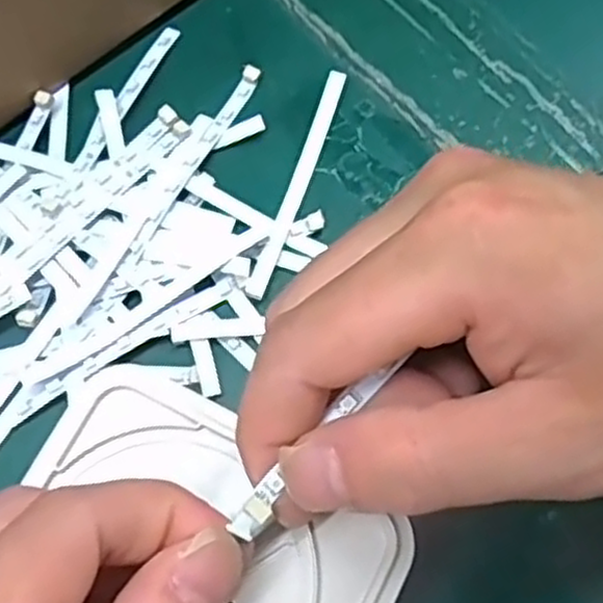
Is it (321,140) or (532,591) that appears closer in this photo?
(532,591)

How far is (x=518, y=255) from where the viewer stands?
0.15 m

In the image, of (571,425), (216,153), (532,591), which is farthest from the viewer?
(216,153)

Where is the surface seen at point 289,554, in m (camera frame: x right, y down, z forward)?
(-0.003, 0.063, 0.198)

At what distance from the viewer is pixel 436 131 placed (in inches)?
11.08

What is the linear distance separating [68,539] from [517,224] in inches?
4.06

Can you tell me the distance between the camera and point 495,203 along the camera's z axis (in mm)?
153

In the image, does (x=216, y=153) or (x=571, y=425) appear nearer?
(x=571, y=425)

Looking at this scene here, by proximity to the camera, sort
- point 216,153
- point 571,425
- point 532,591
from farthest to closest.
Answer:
point 216,153, point 532,591, point 571,425

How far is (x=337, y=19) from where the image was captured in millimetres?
296

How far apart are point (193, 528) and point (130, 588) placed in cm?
1.7

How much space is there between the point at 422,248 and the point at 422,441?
0.123ft

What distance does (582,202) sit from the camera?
6.11 inches

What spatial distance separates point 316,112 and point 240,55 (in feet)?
0.12

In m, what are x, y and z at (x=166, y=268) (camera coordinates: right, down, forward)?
(-0.044, -0.011, 0.258)

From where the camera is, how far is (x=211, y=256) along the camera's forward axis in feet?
0.86

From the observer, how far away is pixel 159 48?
28.9 cm

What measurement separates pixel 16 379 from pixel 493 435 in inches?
6.20

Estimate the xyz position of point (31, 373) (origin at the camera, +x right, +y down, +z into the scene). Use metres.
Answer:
(-0.084, 0.022, 0.248)

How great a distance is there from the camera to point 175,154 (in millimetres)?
270

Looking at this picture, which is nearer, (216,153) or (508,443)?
(508,443)

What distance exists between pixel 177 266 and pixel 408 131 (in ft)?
0.31

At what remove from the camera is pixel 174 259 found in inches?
10.21
